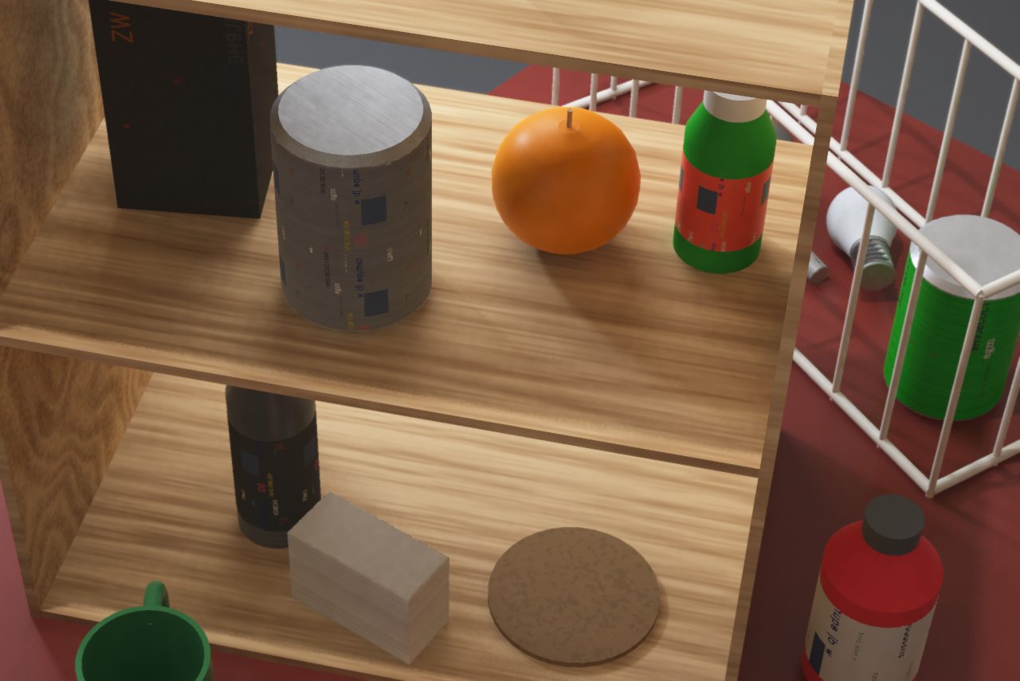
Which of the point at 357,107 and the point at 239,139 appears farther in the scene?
the point at 239,139

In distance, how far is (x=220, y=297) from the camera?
39.70 inches

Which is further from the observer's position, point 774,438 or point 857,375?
point 857,375

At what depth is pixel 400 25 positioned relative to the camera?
31.98 inches

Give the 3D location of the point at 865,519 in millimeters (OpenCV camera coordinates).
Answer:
(179, 90, 1043)

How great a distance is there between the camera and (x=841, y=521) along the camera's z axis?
1.206 meters

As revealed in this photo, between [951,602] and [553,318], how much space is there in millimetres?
321

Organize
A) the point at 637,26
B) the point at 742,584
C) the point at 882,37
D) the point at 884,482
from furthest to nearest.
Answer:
the point at 882,37 → the point at 884,482 → the point at 742,584 → the point at 637,26

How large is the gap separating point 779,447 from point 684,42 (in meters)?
0.482

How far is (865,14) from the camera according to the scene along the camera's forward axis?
1.358 m

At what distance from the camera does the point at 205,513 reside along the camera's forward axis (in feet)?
3.901

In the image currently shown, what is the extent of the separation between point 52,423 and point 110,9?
250mm

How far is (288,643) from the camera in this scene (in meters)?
1.125

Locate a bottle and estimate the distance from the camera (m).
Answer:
(874, 597), 1.047 m

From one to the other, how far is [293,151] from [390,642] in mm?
314

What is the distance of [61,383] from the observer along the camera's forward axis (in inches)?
43.69

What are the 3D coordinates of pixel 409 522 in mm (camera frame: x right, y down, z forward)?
(-58, 105, 1188)

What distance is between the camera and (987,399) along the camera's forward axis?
1.256m
